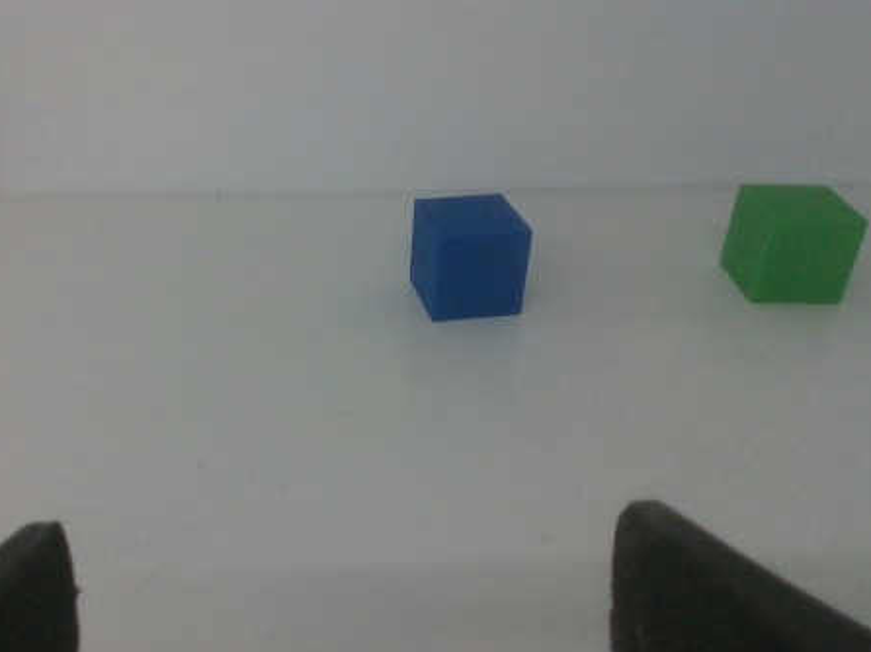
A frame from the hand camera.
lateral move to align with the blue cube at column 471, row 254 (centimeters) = right 7.5
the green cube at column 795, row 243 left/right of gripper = right
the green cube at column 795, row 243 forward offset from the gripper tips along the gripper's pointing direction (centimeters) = 36.5
